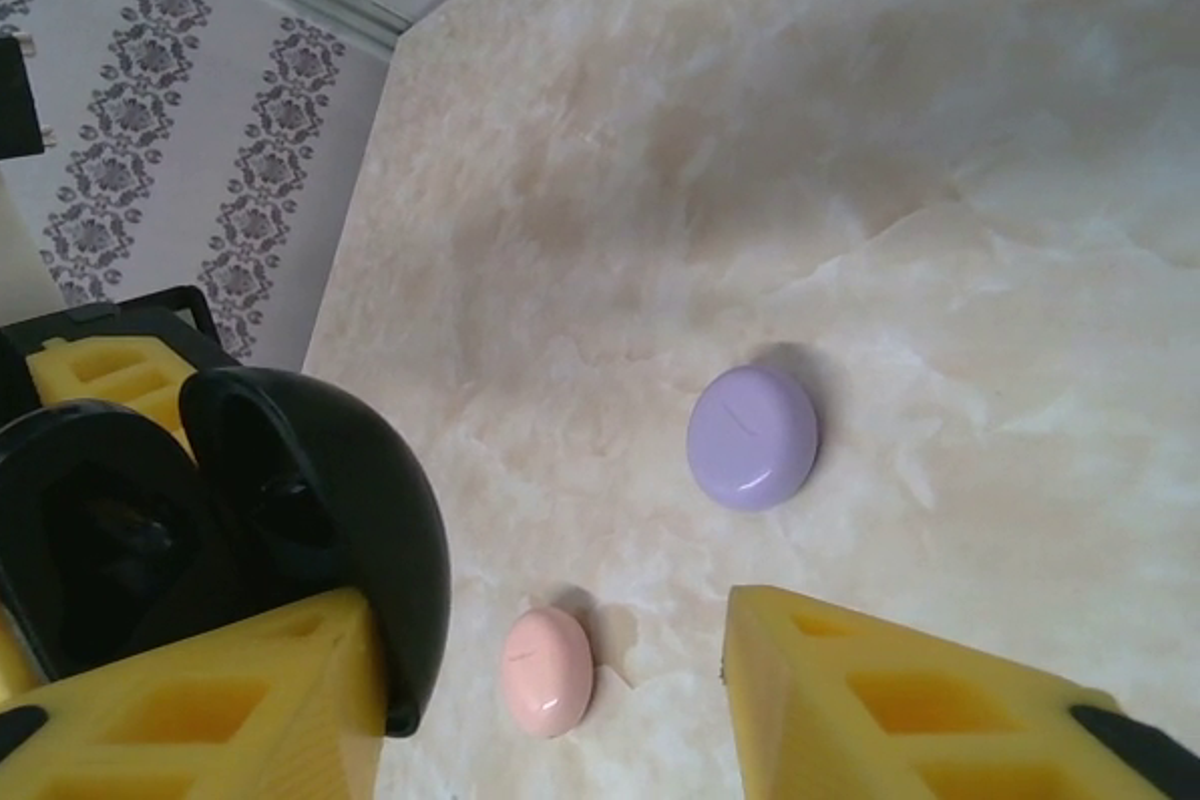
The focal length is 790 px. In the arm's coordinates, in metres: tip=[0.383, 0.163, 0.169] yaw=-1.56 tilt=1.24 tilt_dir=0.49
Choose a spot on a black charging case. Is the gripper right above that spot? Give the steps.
Black charging case: pixel (216, 519)
Where the gripper would land: (562, 624)
Gap right in the picture ≈ -0.014 m
Gap up in the picture ≈ 0.009 m
Picture right, in the arm's axes = (cos(yaw), sin(yaw)) = (cos(-1.56), sin(-1.56)) = (0.011, -1.000)
Picture up, in the arm's axes = (-sin(yaw), cos(yaw)) = (1.000, 0.011)
Move = gap right × picture right + gap up × picture up = -0.014 × (0.011, -1.000) + 0.009 × (1.000, 0.011) = (0.009, 0.014) m
Target = tip + move = (0.383, 0.163) + (0.009, 0.014) = (0.392, 0.177) m
Length of the move = √(0.009² + 0.014²) = 0.017 m
Lined up (within 0.02 m)? 0.017 < 0.02, so yes
